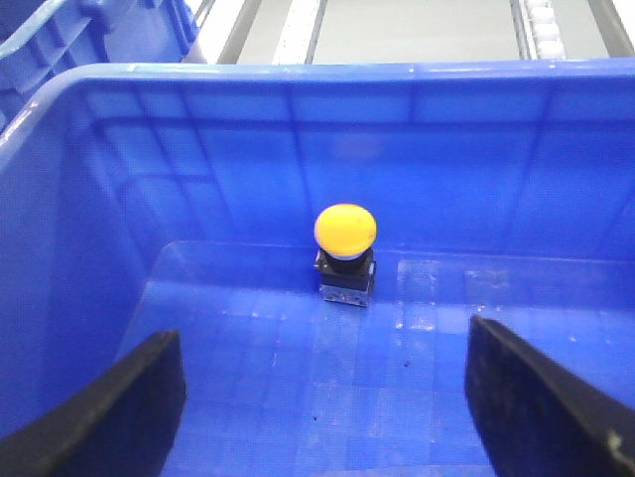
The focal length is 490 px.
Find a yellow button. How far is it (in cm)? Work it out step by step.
Location: (344, 226)
Edge pixels: (315, 230), (376, 230)
Apparent span = 376 - 315 = 61 px
Real span ≈ 3.8 cm
Distance from the camera = focal length * real span / apparent span = 490 * 3.8 / 61 = 30.5 cm
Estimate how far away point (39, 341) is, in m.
0.28
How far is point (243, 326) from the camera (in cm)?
35.6
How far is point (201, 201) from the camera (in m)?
0.36
